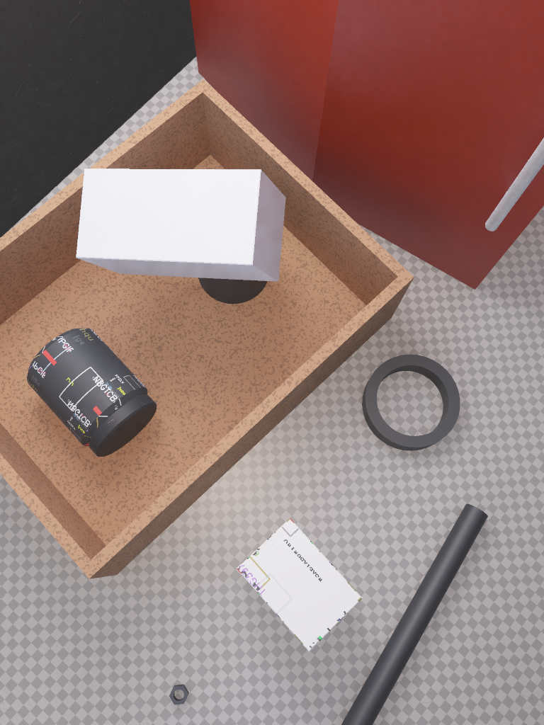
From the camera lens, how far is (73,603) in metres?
0.699

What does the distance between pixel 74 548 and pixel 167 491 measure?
91 mm

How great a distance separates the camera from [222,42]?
754mm

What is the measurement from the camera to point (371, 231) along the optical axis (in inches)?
31.84

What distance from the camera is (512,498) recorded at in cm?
73.5

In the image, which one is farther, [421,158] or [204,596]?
[204,596]

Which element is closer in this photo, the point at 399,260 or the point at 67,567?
the point at 67,567

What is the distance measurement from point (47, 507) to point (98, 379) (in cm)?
13.0

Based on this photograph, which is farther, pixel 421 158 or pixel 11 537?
pixel 11 537

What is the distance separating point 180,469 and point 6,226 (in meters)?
0.700

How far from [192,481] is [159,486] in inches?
4.93

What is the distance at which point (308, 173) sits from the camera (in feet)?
2.622

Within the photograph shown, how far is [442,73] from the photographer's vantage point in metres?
0.534

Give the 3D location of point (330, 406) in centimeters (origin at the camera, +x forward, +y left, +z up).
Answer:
(75.7, -6.3, -4.7)

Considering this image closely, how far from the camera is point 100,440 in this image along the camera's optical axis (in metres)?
0.668

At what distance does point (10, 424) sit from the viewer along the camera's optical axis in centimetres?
74.2

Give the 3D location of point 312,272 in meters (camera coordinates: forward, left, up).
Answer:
(0.794, -0.046, 0.101)
